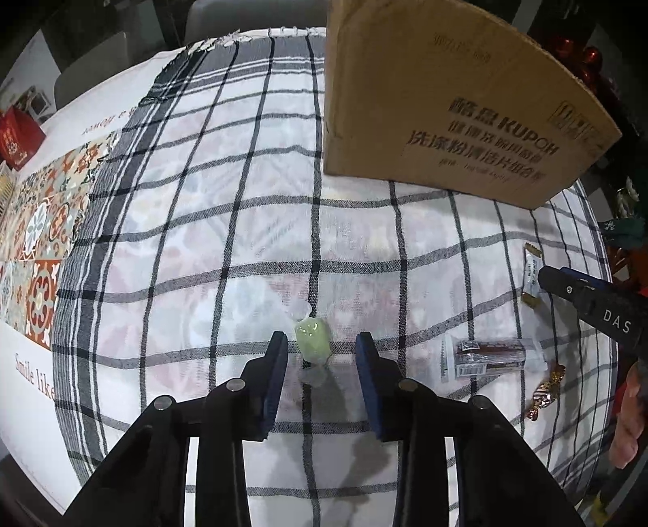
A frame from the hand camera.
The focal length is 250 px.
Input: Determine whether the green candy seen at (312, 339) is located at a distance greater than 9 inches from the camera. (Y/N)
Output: N
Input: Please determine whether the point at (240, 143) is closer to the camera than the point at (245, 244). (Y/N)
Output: N
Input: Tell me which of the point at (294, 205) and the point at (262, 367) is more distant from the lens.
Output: point at (294, 205)
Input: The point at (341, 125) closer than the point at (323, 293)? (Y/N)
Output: Y
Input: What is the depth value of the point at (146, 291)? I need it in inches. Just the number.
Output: 6.1
